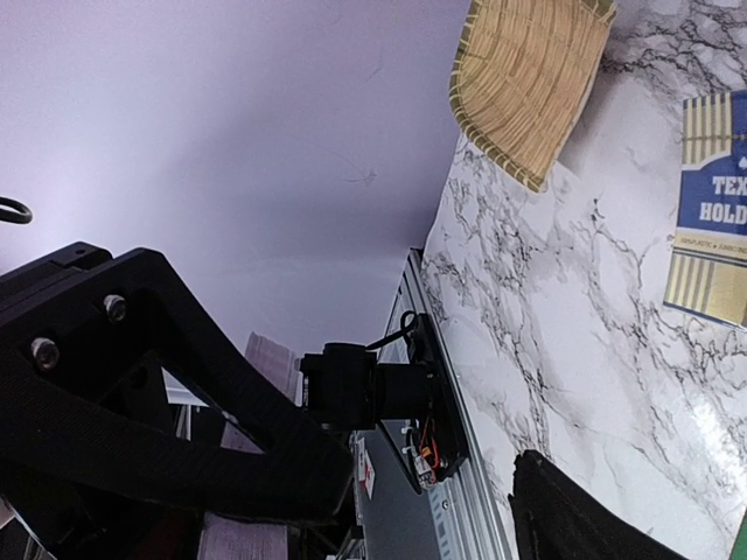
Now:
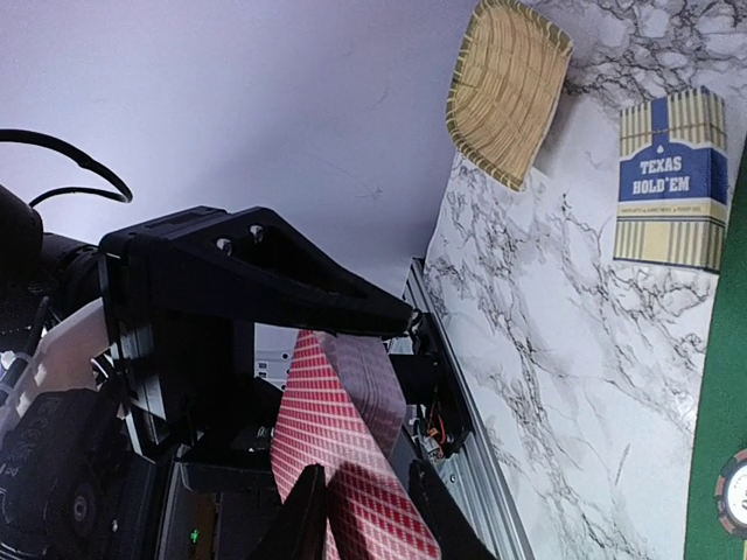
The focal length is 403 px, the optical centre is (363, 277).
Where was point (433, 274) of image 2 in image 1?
[432, 271]
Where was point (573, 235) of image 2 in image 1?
[605, 253]
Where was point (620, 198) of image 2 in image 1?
[679, 222]
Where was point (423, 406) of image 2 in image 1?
[417, 421]
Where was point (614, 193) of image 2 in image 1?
[666, 209]
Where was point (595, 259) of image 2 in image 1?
[633, 291]
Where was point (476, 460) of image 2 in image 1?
[472, 491]
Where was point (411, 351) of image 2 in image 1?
[405, 358]
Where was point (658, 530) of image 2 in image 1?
out of view
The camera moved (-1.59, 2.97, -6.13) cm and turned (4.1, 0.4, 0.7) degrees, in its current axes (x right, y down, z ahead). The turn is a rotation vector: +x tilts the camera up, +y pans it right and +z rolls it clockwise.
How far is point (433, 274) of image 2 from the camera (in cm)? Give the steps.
Match in image 1: (432, 271)
Lens distortion: small
With the camera's turn undone = (432, 271) rotated by (-4.1, -0.4, -0.7) degrees = (429, 299)
Shift in y = 299 - 274 = 25 px
Pixels from centre = 299 - 277 = 22 px
Depth = (focal length * move down - pixels from centre * move ahead) / shift = (403 * 2.97 - 22 * (-6.13)) / 25 = (1196.91 - (-134.86)) / 25 = 1331.77 / 25 = 53.3 cm
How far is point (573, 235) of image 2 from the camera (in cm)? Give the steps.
Match in image 1: (605, 253)
Lens distortion: too large to triangulate
Depth: about 26.3 cm
